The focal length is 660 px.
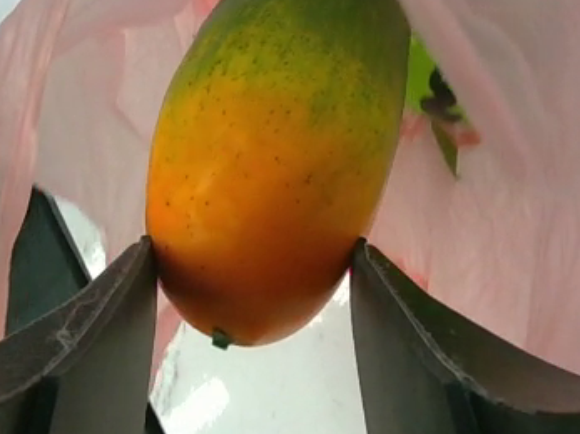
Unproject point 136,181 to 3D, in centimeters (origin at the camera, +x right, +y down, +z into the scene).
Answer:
(-9.0, -2.1, 38.0)

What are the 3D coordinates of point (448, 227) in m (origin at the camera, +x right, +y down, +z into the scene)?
(0.071, 0.005, 0.299)

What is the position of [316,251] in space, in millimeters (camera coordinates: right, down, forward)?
(5, 7, 137)

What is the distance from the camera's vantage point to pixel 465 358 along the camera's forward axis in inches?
3.42

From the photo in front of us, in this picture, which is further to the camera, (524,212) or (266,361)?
(266,361)

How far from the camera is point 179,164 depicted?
134 mm

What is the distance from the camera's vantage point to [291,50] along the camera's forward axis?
0.444ft

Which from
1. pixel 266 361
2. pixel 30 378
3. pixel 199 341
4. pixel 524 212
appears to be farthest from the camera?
pixel 199 341

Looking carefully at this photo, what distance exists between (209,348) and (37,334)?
11.93 inches

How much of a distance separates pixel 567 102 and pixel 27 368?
0.248 meters

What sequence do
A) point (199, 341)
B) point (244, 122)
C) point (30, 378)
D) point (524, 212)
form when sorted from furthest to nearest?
point (199, 341) → point (524, 212) → point (244, 122) → point (30, 378)

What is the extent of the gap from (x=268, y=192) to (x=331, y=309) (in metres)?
0.227

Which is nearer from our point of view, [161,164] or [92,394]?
[92,394]

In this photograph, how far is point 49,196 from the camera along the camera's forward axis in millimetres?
471

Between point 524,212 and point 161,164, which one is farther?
point 524,212

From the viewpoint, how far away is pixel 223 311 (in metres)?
0.139

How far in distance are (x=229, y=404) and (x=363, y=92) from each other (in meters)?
0.279

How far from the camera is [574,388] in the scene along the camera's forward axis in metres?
0.074

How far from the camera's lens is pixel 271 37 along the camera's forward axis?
13.6 cm

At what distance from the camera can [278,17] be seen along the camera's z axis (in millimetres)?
139

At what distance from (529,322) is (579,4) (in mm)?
132

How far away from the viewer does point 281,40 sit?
136 mm

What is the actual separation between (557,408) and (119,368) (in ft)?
0.212
